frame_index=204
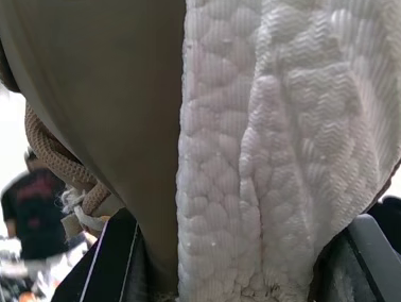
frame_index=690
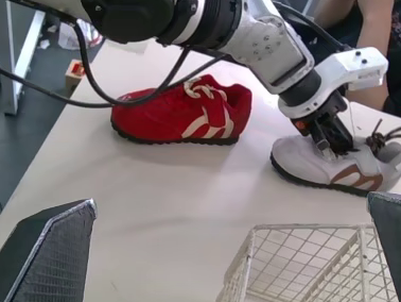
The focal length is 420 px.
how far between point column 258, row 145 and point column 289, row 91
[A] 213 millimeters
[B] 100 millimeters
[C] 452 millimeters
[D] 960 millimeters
[B]
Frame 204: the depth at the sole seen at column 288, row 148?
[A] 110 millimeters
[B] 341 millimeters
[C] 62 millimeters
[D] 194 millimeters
[C]
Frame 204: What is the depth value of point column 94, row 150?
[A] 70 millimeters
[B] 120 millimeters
[A]
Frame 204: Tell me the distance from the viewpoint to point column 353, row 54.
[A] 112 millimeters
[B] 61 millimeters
[B]
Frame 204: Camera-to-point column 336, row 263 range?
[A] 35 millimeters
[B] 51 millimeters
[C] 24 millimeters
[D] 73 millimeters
[D]
